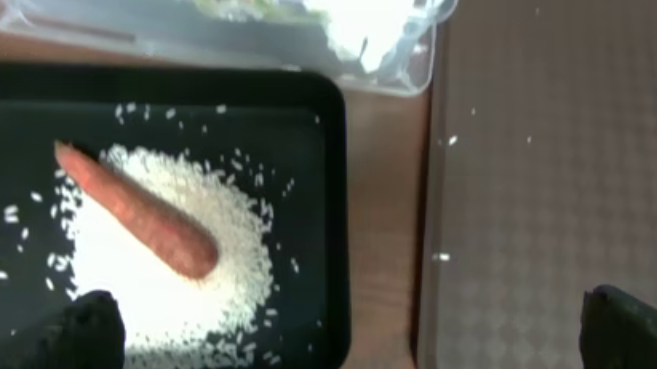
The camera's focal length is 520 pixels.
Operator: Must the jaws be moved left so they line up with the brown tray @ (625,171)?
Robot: no
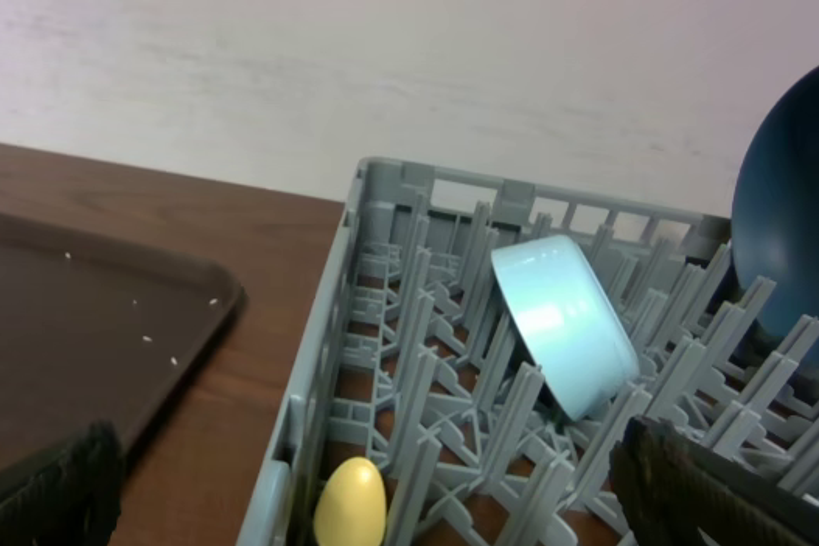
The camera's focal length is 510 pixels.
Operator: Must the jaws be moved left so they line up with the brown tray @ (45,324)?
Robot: yes
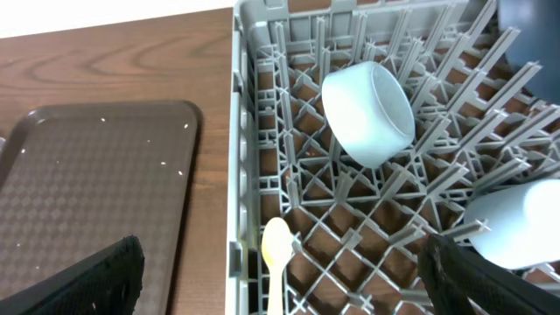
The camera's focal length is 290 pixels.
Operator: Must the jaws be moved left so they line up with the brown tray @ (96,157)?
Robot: yes
